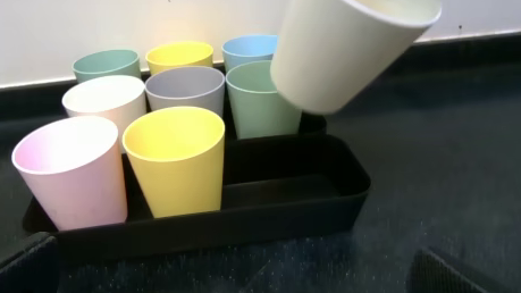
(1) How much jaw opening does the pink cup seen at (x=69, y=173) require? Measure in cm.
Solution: 7.0
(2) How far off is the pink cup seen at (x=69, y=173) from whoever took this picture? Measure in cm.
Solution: 25.3
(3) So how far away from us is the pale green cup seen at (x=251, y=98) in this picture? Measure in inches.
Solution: 13.9
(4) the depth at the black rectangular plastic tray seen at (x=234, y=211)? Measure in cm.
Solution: 27.2
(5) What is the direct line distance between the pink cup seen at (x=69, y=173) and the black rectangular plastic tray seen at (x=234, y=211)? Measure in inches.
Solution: 4.7
